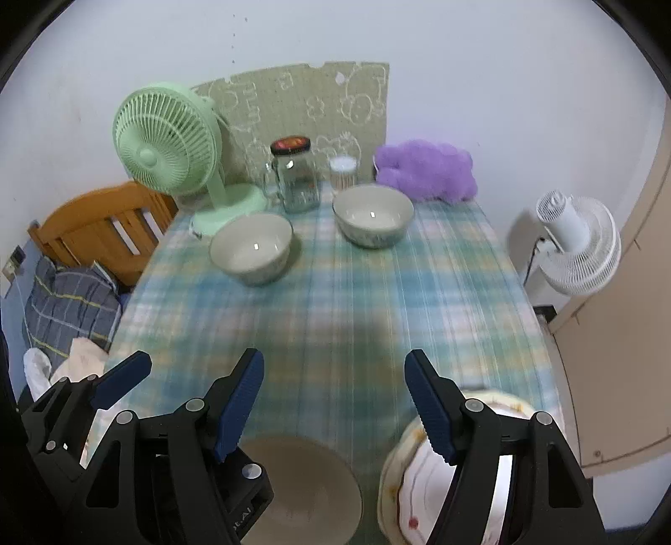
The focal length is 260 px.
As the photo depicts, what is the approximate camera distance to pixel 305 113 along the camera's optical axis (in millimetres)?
438

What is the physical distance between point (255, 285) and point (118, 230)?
2.227 feet

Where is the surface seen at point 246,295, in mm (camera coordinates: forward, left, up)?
(370, 128, -13)

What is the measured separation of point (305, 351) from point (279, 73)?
19.63 inches

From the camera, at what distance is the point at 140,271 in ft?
2.516

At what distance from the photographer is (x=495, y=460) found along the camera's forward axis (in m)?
0.048

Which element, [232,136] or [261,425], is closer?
[261,425]

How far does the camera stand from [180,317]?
0.349m

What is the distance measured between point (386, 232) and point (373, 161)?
271 millimetres

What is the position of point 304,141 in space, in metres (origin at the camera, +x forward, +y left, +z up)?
(0.394, 0.050, 0.251)

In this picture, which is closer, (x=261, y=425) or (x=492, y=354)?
(x=261, y=425)

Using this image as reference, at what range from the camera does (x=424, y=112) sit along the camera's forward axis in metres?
0.424

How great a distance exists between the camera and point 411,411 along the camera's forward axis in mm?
259

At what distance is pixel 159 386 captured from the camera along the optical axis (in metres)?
0.280

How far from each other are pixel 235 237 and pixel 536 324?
49.1 centimetres

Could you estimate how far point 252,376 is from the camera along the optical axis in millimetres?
100

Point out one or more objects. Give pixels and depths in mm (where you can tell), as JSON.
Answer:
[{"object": "counter", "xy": [336, 315], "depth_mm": 344}, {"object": "brown plate", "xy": [302, 491], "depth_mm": 155}, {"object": "flowered plate", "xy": [403, 482], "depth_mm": 173}, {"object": "small clear tub", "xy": [343, 172]}, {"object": "green fan", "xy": [168, 147], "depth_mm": 272}, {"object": "lidded glass jar", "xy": [296, 176]}]
